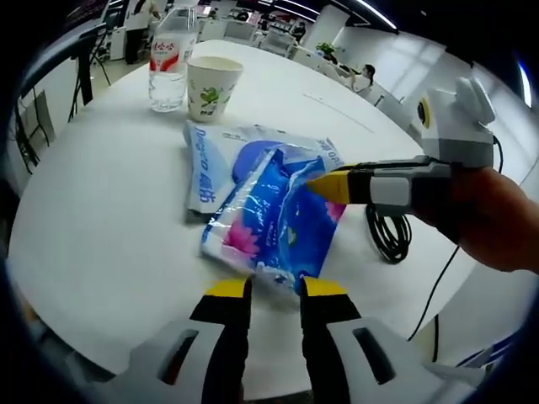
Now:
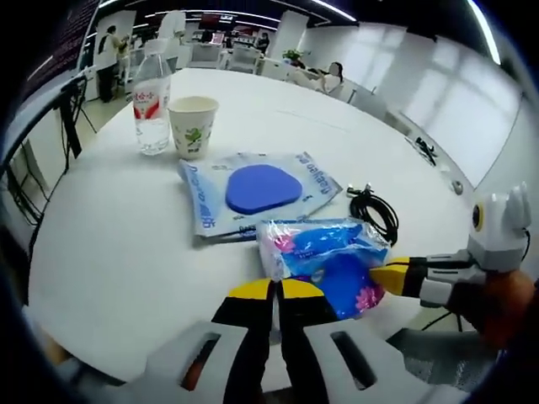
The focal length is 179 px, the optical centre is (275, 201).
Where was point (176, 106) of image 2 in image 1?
[197, 62]
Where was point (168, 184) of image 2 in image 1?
[171, 147]
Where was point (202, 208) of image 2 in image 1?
[203, 178]
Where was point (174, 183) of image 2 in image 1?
[178, 147]
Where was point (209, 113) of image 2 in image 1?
[231, 74]
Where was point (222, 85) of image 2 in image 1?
[251, 60]
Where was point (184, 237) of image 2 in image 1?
[177, 210]
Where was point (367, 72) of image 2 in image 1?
[398, 81]
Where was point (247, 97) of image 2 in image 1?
[275, 75]
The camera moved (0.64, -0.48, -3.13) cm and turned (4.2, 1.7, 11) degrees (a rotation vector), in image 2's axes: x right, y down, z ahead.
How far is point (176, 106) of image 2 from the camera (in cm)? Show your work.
Same point in image 1: (197, 62)
Lens distortion: too large to triangulate
Depth by eye ≈ 19.7 cm
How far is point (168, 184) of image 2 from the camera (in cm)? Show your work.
Same point in image 1: (171, 147)
Lens distortion: too large to triangulate
Depth by eye ≈ 20.5 cm
